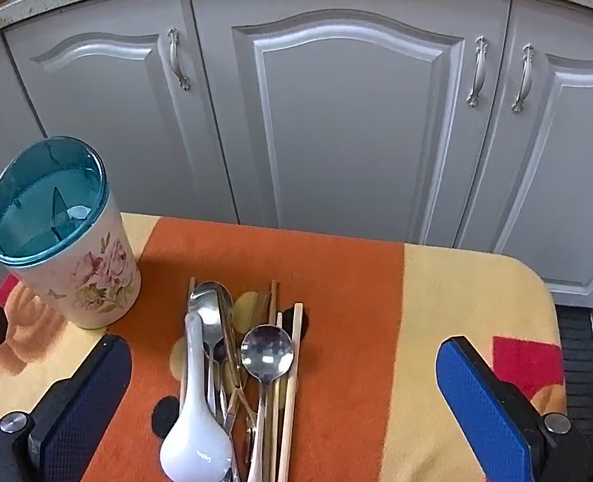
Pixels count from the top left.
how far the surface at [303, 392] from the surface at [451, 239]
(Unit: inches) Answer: About 21.3 in
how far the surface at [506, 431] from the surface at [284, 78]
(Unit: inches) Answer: About 22.0 in
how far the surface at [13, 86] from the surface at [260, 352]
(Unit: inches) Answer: About 30.3 in
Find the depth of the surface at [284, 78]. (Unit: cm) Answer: About 54.6 cm
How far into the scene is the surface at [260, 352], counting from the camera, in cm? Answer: About 28.2 cm
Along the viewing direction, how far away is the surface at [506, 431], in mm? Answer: About 71 mm
